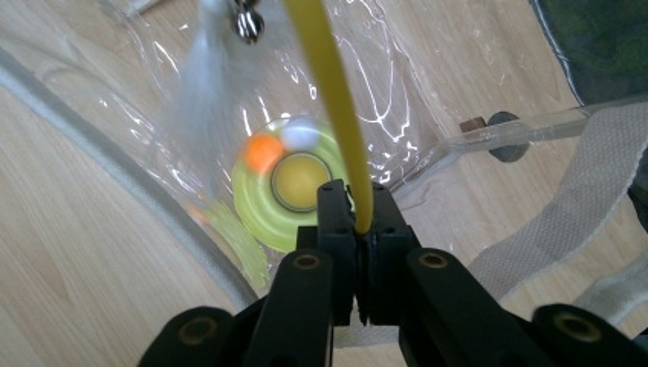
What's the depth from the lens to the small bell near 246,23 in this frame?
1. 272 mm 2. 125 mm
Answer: 1. 272 mm
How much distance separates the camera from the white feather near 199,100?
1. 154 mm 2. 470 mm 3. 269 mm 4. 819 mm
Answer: 3. 269 mm
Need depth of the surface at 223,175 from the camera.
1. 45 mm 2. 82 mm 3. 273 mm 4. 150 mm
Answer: 3. 273 mm
